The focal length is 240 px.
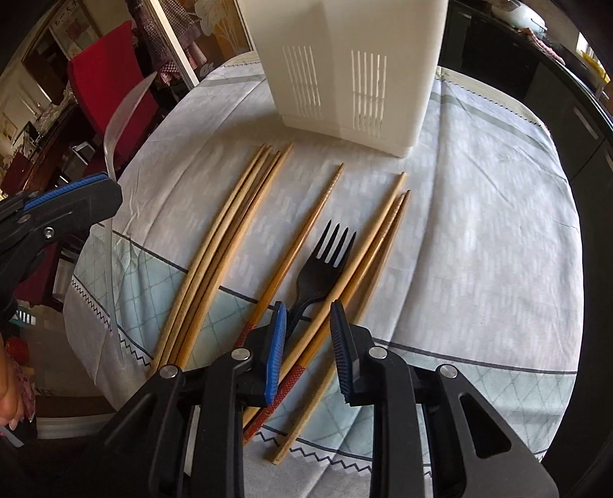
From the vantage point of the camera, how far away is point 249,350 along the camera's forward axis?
0.08 metres

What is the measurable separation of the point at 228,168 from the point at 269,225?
0.270 ft

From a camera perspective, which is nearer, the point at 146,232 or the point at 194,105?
the point at 146,232

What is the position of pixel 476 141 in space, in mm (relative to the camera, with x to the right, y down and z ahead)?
(184, -119, 181)

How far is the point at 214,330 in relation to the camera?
0.16m

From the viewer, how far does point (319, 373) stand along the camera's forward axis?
0.451 ft

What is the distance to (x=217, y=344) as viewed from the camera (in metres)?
0.15

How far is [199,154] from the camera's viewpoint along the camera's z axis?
22.7 centimetres

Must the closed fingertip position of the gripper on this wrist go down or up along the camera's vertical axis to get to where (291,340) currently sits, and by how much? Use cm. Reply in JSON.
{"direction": "down", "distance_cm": 2.1}

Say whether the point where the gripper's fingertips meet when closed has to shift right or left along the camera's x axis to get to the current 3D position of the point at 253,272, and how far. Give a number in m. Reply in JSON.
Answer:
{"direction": "left", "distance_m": 0.038}

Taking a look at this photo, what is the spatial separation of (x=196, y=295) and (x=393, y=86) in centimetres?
20.8

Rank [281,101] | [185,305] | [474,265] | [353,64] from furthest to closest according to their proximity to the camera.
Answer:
1. [281,101]
2. [185,305]
3. [474,265]
4. [353,64]

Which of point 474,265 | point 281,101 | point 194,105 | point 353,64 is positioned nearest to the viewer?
point 353,64

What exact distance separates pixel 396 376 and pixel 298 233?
12.8cm

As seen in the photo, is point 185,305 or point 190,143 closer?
point 185,305

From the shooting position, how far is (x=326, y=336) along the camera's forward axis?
0.470 ft

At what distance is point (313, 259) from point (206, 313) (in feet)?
0.29

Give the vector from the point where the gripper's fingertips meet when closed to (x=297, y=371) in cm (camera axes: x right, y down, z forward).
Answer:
(-0.6, 3.9, 0.8)

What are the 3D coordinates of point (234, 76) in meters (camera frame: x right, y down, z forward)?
(-0.114, -0.287, 0.294)

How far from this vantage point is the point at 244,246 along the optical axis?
0.582 feet

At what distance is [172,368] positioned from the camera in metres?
0.06

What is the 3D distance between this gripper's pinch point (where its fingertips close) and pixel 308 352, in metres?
0.03

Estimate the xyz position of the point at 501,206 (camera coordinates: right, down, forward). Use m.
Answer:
(0.178, -0.042, 0.154)

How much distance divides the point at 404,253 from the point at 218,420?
15.0cm

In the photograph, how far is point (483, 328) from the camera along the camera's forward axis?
12.7 centimetres

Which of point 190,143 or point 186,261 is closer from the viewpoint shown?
point 186,261

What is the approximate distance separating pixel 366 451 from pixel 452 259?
0.487 feet
